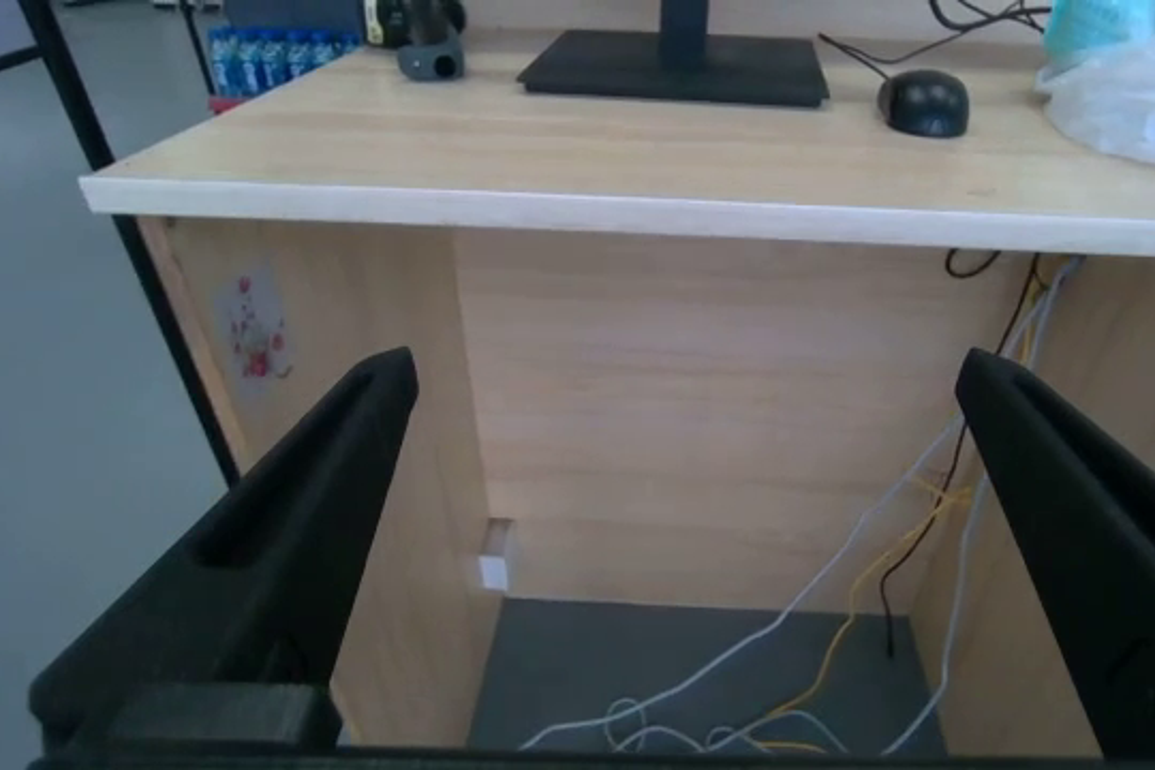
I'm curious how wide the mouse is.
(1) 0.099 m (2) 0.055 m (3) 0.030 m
(2) 0.055 m

